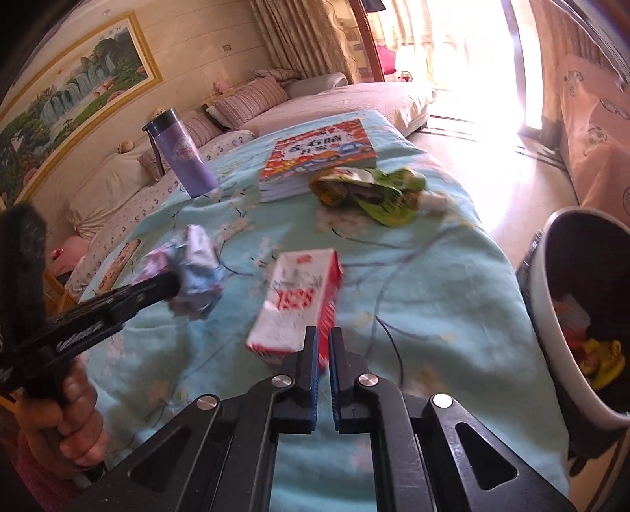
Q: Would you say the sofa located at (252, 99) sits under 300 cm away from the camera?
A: yes
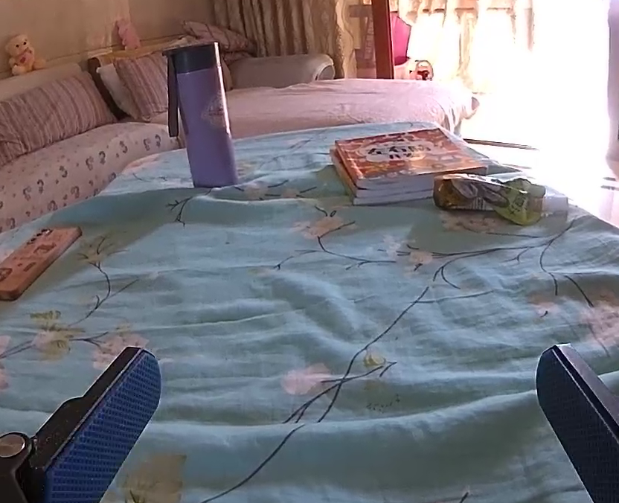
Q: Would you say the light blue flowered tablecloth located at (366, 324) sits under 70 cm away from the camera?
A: yes
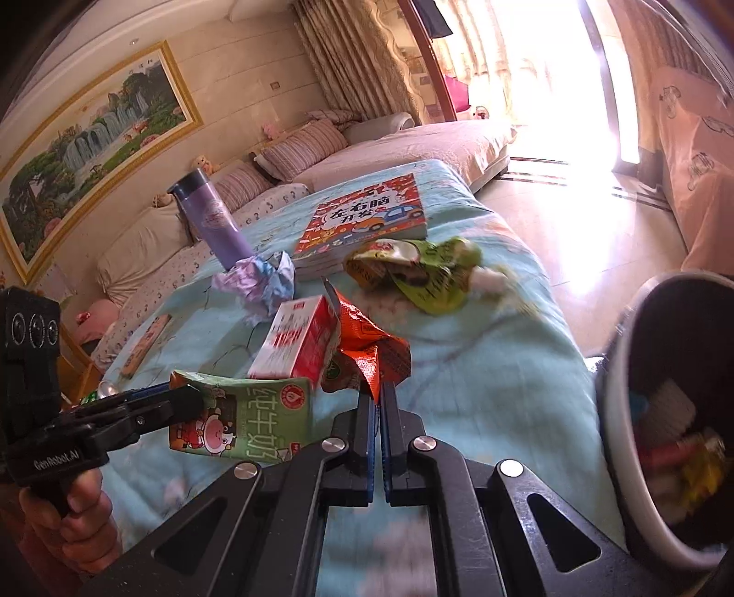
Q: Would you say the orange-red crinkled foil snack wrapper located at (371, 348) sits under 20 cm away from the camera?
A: yes
